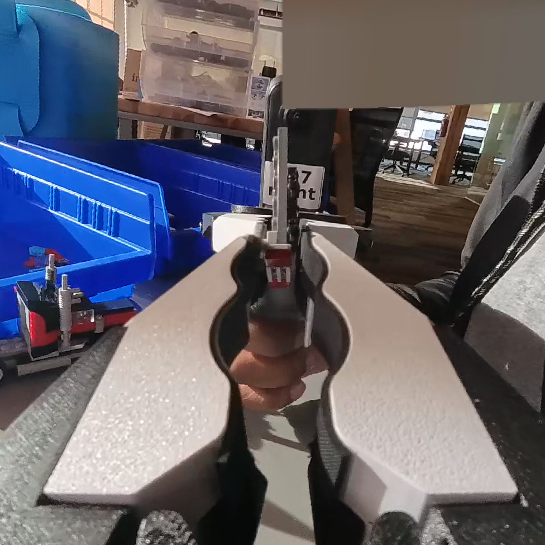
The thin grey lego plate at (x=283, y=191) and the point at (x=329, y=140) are 0.153 meters apart.
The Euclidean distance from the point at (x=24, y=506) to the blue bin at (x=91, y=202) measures 0.423 meters.
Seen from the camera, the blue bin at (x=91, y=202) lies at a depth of 0.448 meters.
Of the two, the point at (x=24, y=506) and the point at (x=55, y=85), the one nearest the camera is the point at (x=24, y=506).
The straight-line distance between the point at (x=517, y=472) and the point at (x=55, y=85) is 0.707 meters.
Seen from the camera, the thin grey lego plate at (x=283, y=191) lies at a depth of 0.152 meters.
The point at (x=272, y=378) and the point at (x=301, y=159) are 0.141 meters apart.
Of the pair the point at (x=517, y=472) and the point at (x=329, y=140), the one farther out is the point at (x=329, y=140).
